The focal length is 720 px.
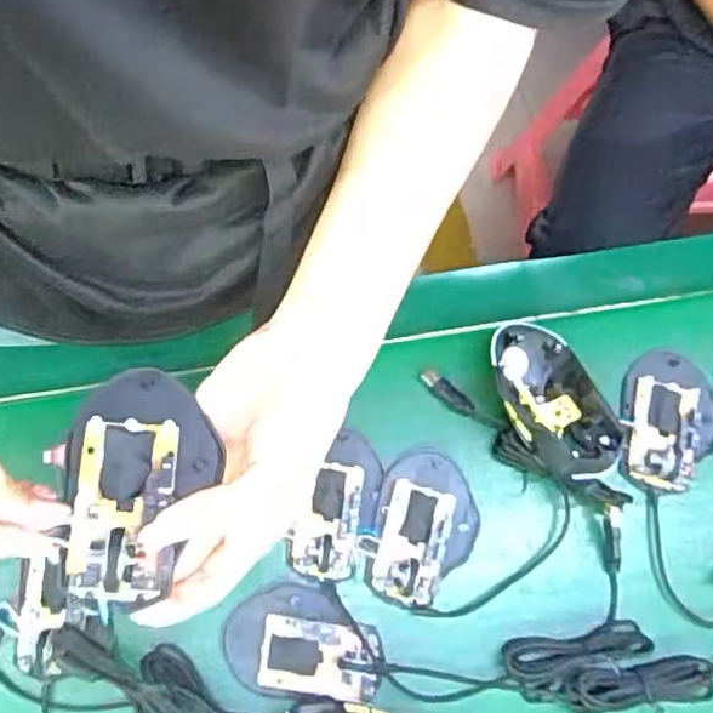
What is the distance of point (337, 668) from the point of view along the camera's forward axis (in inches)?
20.10

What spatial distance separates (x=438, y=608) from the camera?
1.759 ft

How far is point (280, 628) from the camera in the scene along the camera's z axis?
0.515 metres

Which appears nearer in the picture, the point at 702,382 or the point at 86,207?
the point at 86,207

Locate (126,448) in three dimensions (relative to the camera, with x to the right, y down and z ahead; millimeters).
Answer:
(-112, 43, 339)

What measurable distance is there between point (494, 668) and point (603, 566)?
0.107 m

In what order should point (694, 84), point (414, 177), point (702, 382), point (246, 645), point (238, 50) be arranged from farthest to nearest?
1. point (694, 84)
2. point (702, 382)
3. point (246, 645)
4. point (414, 177)
5. point (238, 50)

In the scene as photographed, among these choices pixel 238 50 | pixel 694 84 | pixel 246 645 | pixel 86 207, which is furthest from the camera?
pixel 694 84

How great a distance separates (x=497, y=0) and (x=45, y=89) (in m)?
0.219

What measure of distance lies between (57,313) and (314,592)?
0.874 feet

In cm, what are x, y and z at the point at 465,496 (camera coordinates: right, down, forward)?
(7.6, 10.2, 56.2)

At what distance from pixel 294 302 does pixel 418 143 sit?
0.339ft

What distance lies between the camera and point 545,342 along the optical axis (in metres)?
0.581

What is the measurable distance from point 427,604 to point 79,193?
0.371 metres

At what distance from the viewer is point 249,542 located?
0.363 metres

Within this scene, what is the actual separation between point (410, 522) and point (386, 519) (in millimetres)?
17

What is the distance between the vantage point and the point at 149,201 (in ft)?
1.113

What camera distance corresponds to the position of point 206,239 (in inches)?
15.05

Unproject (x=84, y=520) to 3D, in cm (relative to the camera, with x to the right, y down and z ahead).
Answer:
(-12.5, 7.3, 32.0)

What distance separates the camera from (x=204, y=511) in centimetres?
33.4

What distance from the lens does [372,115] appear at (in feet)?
1.232

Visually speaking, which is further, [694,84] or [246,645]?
[694,84]

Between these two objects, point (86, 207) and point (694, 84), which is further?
point (694, 84)
